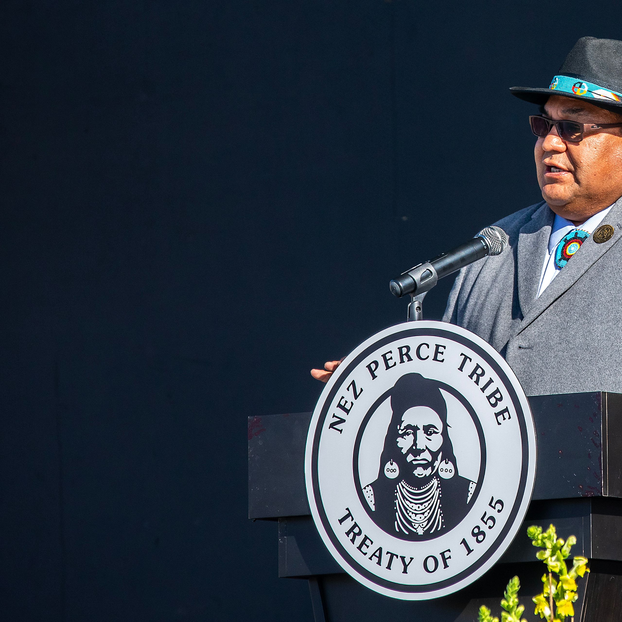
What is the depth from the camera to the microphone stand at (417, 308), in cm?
1282.2
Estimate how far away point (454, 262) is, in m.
12.887
